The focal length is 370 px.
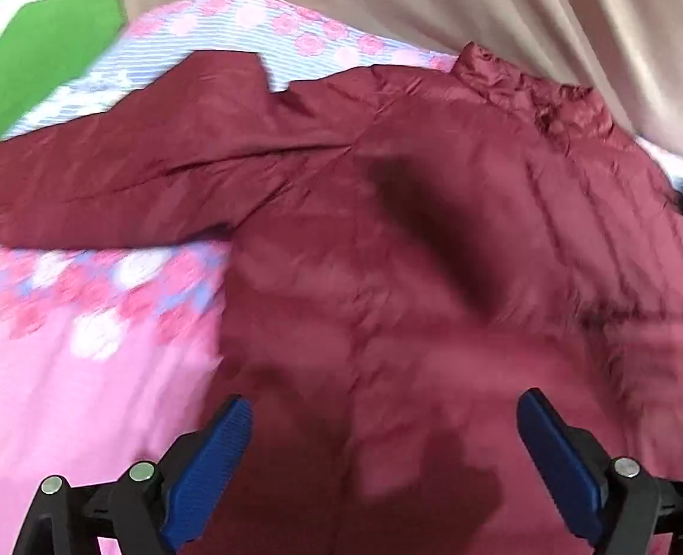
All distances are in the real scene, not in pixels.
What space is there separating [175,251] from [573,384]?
271 millimetres

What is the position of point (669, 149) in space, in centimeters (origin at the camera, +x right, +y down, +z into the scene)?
(53.4, -22.5, 39.4)

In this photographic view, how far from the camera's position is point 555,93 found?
0.342m

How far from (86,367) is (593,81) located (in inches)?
24.30

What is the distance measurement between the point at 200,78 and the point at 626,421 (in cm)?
40.7

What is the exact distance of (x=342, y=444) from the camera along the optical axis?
0.156m

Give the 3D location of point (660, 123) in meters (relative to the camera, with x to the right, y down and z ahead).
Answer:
(0.480, -0.250, 0.362)

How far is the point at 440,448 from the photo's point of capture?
0.157m

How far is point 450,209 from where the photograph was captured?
253mm

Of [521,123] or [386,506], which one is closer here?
[386,506]

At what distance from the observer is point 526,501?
0.139 metres

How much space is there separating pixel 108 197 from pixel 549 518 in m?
0.348

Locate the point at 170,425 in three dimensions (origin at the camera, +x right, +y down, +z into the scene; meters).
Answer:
(-0.089, 0.073, 0.160)

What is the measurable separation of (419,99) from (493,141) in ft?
0.269

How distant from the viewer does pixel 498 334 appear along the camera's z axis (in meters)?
0.201

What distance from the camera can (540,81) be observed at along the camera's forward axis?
35.5 cm

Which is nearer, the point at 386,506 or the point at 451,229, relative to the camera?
the point at 386,506

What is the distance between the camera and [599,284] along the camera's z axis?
240 mm

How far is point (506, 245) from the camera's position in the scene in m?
0.242

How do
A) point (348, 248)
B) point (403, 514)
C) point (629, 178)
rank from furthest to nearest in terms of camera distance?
1. point (629, 178)
2. point (348, 248)
3. point (403, 514)

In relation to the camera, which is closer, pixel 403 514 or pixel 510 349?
pixel 403 514

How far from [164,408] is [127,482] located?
111 mm

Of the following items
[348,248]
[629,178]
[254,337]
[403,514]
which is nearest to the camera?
[403,514]
